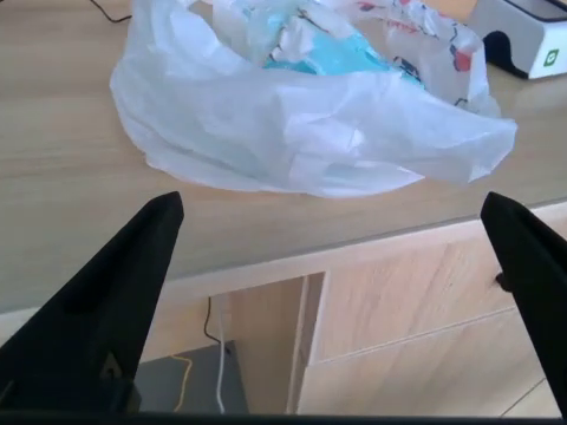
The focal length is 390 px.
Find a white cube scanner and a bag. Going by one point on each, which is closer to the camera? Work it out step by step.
White cube scanner: pixel (536, 33), depth ~ 40.2 cm
Bag: pixel (245, 128), depth ~ 19.6 cm
Depths: 19.6 < 40.2
Closer to the camera: bag
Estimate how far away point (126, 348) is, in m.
0.09
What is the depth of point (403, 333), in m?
0.36
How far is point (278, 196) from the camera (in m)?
0.26
